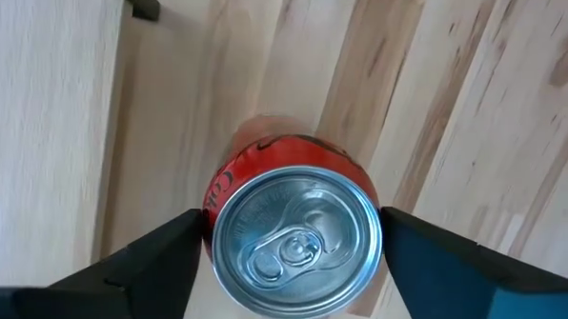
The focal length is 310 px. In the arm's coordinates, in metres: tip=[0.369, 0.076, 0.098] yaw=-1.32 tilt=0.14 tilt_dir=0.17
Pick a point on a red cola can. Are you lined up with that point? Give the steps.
Red cola can: pixel (294, 238)
Spot straight below the gripper: (293, 223)
Offset right in the picture: about -0.001 m
Offset up in the picture: about -0.001 m
Picture right, in the arm's axes = (cos(yaw), sin(yaw)) = (cos(-1.32), sin(-1.32)) = (0.248, -0.969)
Picture up, in the arm's axes = (-sin(yaw), cos(yaw)) = (0.969, 0.248)
Move = offset right * picture right + offset up * picture up = -0.001 * (0.248, -0.969) + (-0.001) * (0.969, 0.248) = (-0.001, 0.001) m
New position = tip + move = (0.369, 0.076) + (-0.001, 0.001) = (0.368, 0.077) m
Length of the move = sqrt((-0.001)^2 + 0.001^2) = 0.001 m
Lined up (within 0.02 m)? 0.001 < 0.02, so yes
